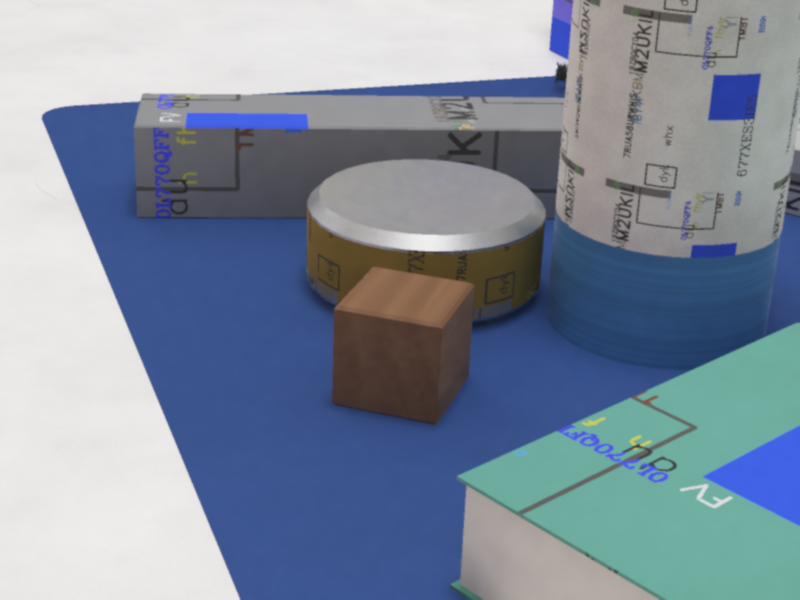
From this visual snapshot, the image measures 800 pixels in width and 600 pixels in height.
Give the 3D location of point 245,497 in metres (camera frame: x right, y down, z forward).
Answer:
(-0.042, 0.054, 0.407)

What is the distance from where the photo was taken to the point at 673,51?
1.463 feet

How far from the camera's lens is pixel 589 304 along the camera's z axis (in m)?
0.492

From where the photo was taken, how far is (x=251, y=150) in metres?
0.585

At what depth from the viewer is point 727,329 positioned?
1.597 feet

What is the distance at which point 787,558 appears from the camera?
0.332 m

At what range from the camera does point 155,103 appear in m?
0.603

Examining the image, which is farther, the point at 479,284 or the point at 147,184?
the point at 147,184

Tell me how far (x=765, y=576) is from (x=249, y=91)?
0.491 metres

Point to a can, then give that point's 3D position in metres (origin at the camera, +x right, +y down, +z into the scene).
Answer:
[428, 231], at (0.010, -0.023, 0.497)

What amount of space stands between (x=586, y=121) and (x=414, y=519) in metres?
0.148

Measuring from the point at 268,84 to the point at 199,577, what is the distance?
439 millimetres

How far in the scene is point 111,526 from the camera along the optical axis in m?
0.393

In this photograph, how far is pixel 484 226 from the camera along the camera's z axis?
503 mm

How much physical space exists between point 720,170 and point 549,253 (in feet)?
0.409

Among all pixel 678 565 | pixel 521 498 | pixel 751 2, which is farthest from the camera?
pixel 751 2

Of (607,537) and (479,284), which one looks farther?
(479,284)

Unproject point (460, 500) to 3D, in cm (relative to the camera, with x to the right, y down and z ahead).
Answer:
(1.7, 5.5, 41.0)
